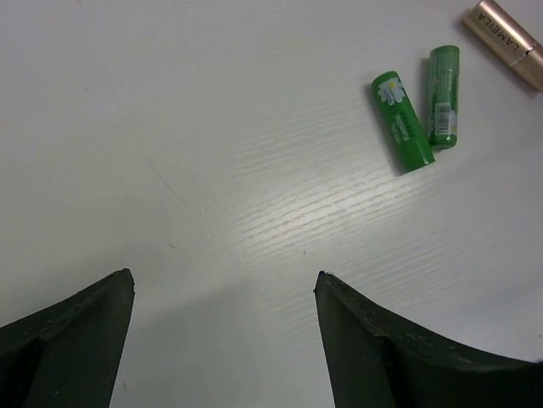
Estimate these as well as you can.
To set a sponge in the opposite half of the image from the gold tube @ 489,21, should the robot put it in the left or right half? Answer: left
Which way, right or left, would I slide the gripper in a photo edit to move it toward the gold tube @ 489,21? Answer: right
